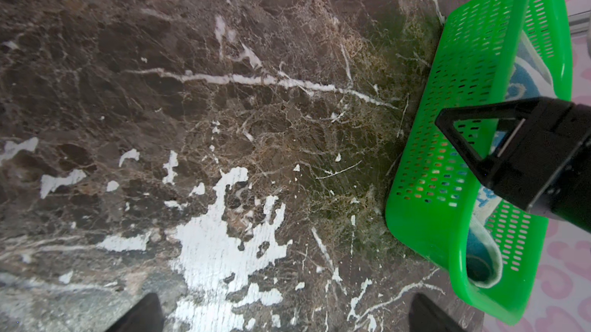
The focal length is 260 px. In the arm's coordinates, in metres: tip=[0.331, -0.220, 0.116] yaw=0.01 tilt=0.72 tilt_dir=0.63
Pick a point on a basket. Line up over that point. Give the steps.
Basket: at (434, 191)
Where the gripper would land: (190, 230)
Error right in the picture ≈ 0.219 m
Error up in the picture ≈ 0.011 m
Picture right, in the arm's axes = (cos(yaw), sin(yaw)) = (cos(0.01), sin(0.01)) = (1.000, 0.010)
Picture up, in the arm's axes = (-sin(yaw), cos(yaw)) = (-0.010, 1.000)
Move = error right * picture right + error up * picture up = 0.219 * (1.000, 0.010) + 0.011 * (-0.010, 1.000) = (0.219, 0.013) m
Target = tip + move = (0.331, -0.220) + (0.219, 0.013) = (0.550, -0.207) m
Distance to move = sqrt(0.219^2 + 0.013^2) = 0.219 m
Lined up already (within 0.02 m)? 0.219 >= 0.02, so no
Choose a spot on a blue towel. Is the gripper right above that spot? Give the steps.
Blue towel: at (531, 81)
Where the gripper would land: (190, 230)
Error right in the picture ≈ 0.320 m
Error up in the picture ≈ 0.116 m
Picture right, in the arm's axes = (cos(yaw), sin(yaw)) = (cos(0.01), sin(0.01)) = (1.000, 0.010)
Picture up, in the arm's axes = (-sin(yaw), cos(yaw)) = (-0.010, 1.000)
Move = error right * picture right + error up * picture up = 0.320 * (1.000, 0.010) + 0.116 * (-0.010, 1.000) = (0.319, 0.119) m
Target = tip + move = (0.331, -0.220) + (0.319, 0.119) = (0.650, -0.101) m
Distance to move = sqrt(0.319^2 + 0.119^2) = 0.340 m
Lined up (within 0.02 m)? 0.340 >= 0.02, so no
